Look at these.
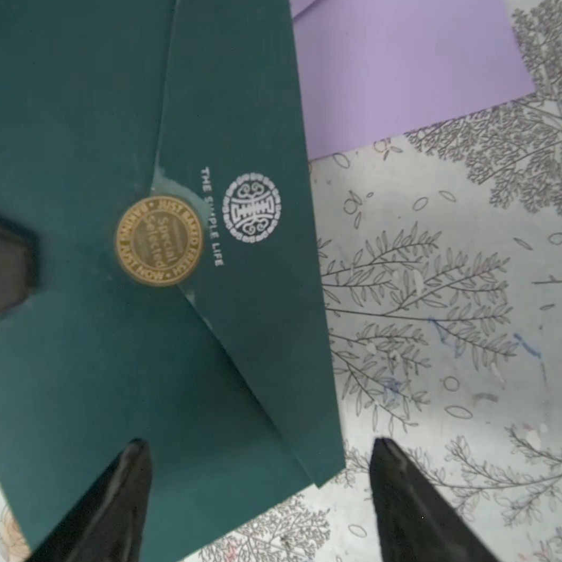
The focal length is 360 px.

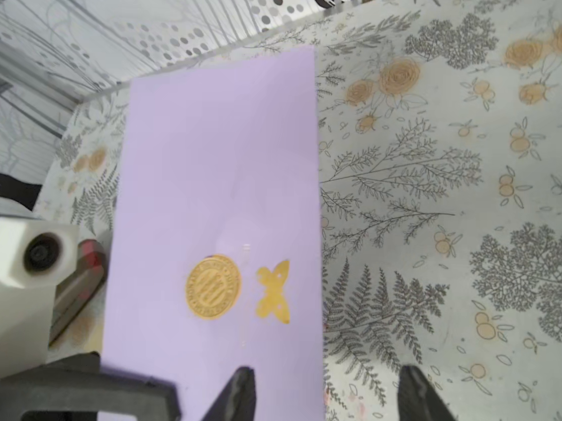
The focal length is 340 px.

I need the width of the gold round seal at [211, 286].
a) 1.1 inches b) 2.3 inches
a)
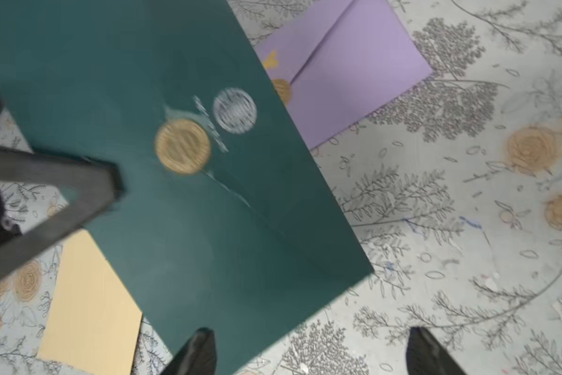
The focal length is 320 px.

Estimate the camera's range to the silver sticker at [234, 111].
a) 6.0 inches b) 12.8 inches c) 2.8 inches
a)
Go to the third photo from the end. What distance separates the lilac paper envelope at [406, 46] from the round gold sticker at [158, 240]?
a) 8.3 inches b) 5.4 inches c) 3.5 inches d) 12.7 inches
b)
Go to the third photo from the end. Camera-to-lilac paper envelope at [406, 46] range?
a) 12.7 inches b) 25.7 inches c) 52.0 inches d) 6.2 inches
d)
